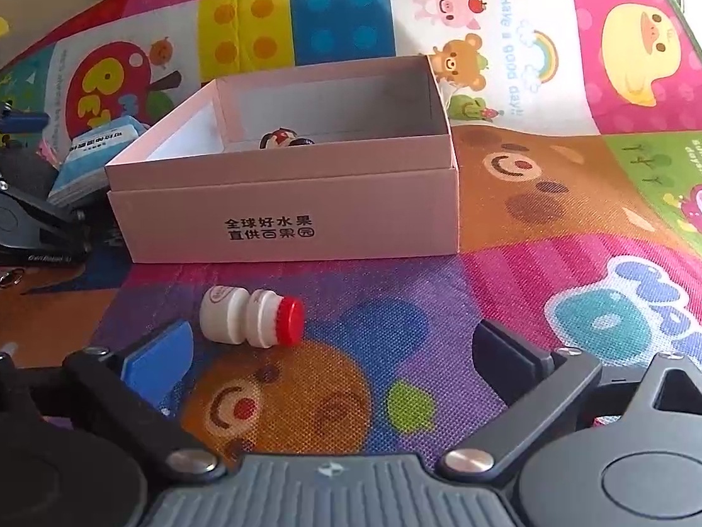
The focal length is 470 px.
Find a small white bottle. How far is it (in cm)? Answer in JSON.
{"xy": [262, 319], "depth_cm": 19.3}
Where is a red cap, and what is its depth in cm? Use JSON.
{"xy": [291, 308], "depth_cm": 19.6}
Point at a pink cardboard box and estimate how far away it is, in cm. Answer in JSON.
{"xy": [196, 191], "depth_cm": 24.5}
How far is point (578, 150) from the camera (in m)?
0.39
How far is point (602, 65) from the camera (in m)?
0.42
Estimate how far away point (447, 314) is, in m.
0.21
